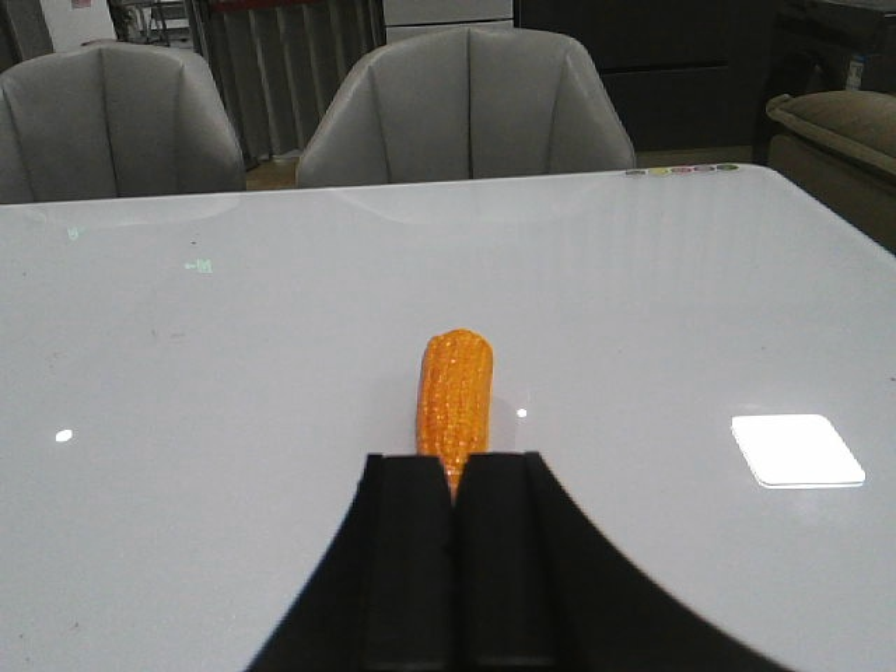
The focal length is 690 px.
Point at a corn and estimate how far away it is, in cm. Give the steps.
Pixel: (455, 377)
Endpoints: (417, 409), (487, 413)
Span in the image = sqrt((487 - 417)^2 + (413 - 409)^2) = 70 px
True span: about 3.9 cm
Distance = focal length * true span / span in the image = 690 * 3.9 / 70 = 38.4 cm
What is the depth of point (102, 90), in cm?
120.2
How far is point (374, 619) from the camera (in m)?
0.083
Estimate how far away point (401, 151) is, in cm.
107.6
